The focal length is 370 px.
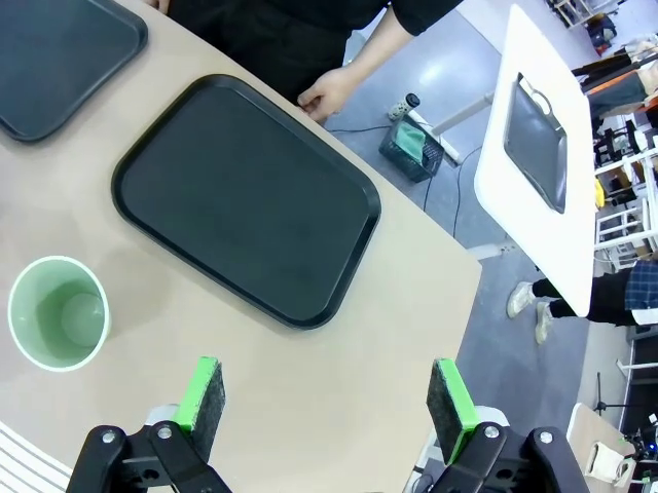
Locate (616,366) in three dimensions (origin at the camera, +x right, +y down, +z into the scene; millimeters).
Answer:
(3000, 1167, 2930)

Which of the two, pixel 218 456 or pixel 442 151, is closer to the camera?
pixel 218 456

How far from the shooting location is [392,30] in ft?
1.698

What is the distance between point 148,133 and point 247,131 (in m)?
0.140

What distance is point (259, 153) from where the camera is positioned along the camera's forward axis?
1.637ft

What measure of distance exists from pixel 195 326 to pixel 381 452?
0.332 m

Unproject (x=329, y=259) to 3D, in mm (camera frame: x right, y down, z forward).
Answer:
(-2, 6, 522)

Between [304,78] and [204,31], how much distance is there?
0.203m

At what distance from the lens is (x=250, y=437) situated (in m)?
0.421

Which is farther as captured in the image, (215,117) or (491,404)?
(491,404)

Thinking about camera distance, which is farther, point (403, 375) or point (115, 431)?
point (403, 375)

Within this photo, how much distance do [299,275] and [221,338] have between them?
5.28 inches

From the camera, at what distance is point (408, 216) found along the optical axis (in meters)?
0.612

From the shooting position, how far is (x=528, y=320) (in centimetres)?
210.5

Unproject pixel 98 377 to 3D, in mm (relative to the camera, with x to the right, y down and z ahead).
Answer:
(-267, 141, 350)

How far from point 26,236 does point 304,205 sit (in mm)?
378

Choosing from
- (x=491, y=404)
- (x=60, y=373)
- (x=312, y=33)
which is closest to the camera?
(x=60, y=373)

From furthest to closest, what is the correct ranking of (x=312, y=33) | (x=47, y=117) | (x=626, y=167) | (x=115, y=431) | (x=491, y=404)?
(x=626, y=167) → (x=491, y=404) → (x=312, y=33) → (x=47, y=117) → (x=115, y=431)

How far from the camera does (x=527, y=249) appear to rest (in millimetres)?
795

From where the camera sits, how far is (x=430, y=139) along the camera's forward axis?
6.091ft

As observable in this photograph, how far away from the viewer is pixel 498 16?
9.795 ft

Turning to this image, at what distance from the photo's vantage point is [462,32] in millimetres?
2465

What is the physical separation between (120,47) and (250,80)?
0.688ft
